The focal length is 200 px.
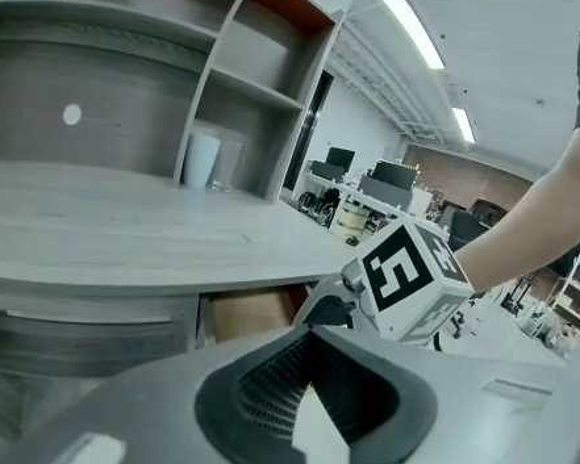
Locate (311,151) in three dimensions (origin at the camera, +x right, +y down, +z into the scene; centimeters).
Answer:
(38.8, -154.6, 363.9)

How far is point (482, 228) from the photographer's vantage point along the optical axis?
41.34 inches

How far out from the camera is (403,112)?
3.56m

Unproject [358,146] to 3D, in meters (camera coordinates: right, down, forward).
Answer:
(1.483, -1.896, 4.005)

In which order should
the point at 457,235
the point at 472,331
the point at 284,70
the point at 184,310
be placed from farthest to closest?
the point at 472,331 → the point at 457,235 → the point at 284,70 → the point at 184,310

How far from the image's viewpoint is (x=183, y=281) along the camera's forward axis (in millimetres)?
174

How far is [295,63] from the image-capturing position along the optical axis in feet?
1.65

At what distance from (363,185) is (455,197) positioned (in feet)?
9.79

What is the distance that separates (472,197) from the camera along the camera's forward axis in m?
3.39

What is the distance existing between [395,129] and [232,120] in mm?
5147

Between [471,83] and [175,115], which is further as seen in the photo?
[471,83]

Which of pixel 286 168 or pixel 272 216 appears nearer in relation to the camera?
pixel 272 216

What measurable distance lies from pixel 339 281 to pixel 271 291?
20.5 cm

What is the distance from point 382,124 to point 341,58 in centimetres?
188.8

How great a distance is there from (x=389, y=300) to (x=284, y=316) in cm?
26.1

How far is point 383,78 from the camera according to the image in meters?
2.64

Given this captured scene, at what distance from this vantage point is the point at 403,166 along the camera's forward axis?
222.4 centimetres

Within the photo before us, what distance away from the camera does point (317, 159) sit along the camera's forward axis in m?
3.76

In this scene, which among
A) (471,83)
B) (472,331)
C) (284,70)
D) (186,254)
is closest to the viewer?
(186,254)

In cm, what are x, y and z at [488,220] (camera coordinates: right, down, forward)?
(139.4, -8.0, 101.5)

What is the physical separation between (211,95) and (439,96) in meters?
3.90

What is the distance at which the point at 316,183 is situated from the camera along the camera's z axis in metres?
3.69

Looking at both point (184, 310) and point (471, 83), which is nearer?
point (184, 310)
